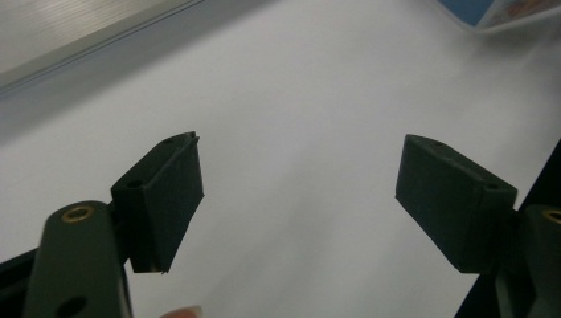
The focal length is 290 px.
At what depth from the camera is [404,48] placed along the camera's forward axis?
26.3cm

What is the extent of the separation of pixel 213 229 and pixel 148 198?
0.324 ft

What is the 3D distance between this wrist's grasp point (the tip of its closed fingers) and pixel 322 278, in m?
0.079

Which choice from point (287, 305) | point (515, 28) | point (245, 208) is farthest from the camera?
point (515, 28)

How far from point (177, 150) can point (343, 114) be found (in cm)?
15.3

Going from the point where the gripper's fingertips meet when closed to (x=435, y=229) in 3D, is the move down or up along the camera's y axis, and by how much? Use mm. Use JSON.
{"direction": "down", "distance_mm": 20}

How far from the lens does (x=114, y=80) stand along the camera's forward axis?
0.220m

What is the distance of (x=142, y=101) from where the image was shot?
0.694ft

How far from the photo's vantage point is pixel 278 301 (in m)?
0.150

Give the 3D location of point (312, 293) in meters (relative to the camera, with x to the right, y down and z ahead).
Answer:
(0.017, 0.072, 0.153)

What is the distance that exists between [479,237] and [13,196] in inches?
9.09

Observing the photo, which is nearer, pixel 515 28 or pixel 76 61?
pixel 76 61

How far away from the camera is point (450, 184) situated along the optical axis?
0.083 metres

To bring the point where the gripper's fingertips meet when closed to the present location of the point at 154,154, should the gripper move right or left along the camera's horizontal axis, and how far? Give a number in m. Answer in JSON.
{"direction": "left", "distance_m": 0.050}

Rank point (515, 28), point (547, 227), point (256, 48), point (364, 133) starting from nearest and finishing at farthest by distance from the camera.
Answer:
point (547, 227) < point (364, 133) < point (256, 48) < point (515, 28)

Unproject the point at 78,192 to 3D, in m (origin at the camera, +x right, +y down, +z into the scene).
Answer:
(-0.122, 0.020, 0.173)

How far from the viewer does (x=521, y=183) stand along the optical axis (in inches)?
7.79

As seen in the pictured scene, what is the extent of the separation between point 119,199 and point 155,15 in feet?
0.776

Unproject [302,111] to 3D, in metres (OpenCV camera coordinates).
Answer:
(0.016, -0.036, 0.217)

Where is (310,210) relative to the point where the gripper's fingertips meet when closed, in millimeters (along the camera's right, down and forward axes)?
(8, 29, 66)

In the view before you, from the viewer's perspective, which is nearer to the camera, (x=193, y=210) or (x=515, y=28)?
(x=193, y=210)

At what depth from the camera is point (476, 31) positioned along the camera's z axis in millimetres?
281

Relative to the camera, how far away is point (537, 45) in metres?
0.281

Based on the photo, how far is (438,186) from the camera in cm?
8.7

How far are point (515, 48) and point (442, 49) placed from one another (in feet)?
0.251

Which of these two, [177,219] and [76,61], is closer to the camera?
[177,219]

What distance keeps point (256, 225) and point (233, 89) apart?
11.0cm
